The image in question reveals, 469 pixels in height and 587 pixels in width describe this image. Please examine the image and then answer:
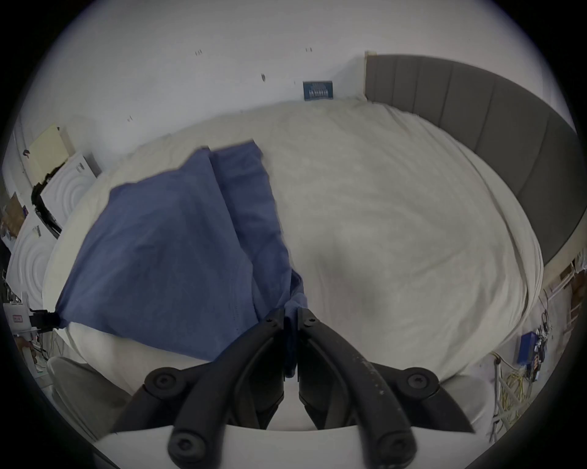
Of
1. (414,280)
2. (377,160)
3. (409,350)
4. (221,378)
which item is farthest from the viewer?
(377,160)

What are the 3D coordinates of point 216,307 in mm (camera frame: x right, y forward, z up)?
(-85, 169, -80)

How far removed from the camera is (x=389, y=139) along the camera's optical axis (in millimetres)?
339

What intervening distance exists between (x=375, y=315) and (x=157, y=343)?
0.820ft

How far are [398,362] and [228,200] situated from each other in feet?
0.989

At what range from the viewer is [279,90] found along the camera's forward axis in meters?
0.787

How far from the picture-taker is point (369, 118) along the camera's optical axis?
45.5cm

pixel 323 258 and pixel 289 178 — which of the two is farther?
pixel 289 178

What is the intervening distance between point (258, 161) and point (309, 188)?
116mm

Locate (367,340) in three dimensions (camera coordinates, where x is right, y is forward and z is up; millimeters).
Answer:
(70, 136, -101)

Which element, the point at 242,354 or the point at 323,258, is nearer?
the point at 242,354

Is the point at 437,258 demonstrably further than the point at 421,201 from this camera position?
No

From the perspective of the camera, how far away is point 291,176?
0.934 feet

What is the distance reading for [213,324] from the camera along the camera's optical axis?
0.159 metres

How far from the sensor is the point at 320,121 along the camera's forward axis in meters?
0.450

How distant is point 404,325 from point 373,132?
436mm

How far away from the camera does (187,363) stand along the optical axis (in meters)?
0.134

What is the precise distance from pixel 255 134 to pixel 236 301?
0.452m

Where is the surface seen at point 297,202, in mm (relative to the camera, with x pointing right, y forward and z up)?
(5, 248, 47)

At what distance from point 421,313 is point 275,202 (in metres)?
0.237

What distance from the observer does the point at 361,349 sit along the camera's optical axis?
0.132 meters

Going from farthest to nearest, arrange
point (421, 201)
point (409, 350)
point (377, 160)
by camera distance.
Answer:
point (377, 160) > point (421, 201) > point (409, 350)

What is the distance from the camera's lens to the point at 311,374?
67mm
